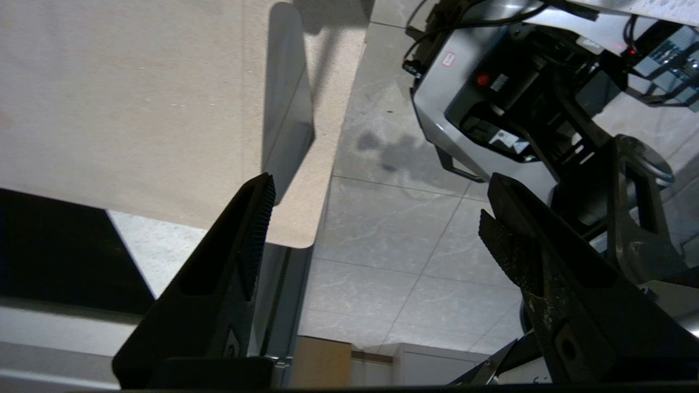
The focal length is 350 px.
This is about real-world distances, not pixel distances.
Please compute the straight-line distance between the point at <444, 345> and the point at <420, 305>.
36.5 cm
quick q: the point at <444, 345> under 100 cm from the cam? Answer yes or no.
no
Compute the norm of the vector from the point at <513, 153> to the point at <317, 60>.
74.9 cm
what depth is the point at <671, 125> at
94.3 cm
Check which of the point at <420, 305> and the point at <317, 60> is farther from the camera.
the point at <420, 305>
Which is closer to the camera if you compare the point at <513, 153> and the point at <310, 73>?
the point at <310, 73>
